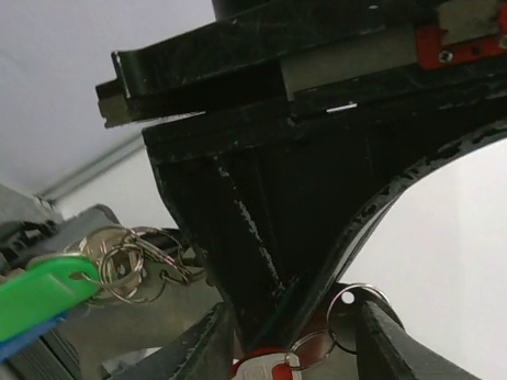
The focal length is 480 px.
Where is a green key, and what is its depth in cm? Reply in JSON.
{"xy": [51, 288], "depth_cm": 15.5}
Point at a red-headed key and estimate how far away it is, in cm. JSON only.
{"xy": [265, 378], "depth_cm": 15.8}
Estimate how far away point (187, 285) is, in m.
0.17
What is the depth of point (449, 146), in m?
0.10
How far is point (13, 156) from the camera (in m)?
0.82
